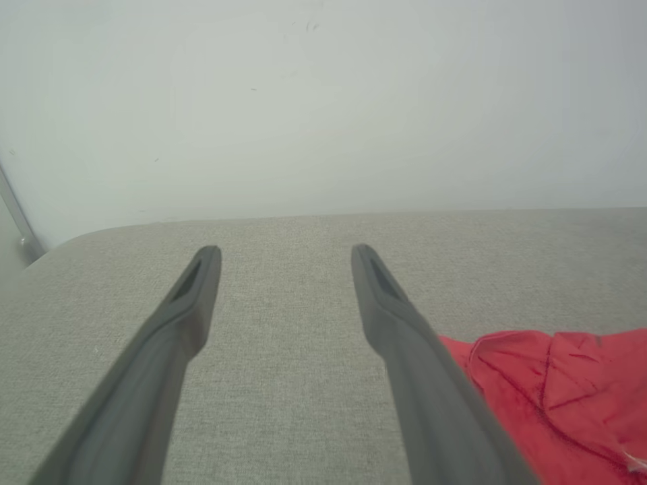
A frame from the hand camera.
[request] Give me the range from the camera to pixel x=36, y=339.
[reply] Pixel x=36, y=339 sits about 27.6 centimeters away.
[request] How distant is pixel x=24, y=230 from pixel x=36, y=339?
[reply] Around 61.5 centimeters, point to point.
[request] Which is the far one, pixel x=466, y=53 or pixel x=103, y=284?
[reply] The more distant is pixel x=466, y=53.
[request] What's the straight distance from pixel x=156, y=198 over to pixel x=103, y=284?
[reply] They're about 39.1 centimeters apart.
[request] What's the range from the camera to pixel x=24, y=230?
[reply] Looks like 69.8 centimeters.
